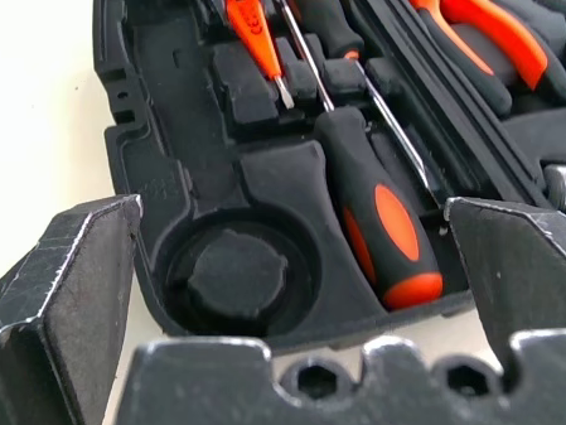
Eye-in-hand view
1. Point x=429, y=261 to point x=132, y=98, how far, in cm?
13.6 centimeters.
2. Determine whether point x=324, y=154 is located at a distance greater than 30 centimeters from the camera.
No.
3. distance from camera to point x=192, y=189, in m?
0.193 meters.
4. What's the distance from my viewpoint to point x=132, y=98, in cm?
20.7 centimeters.
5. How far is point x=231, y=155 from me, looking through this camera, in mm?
218 millimeters.
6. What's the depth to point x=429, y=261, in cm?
17.8 centimeters.
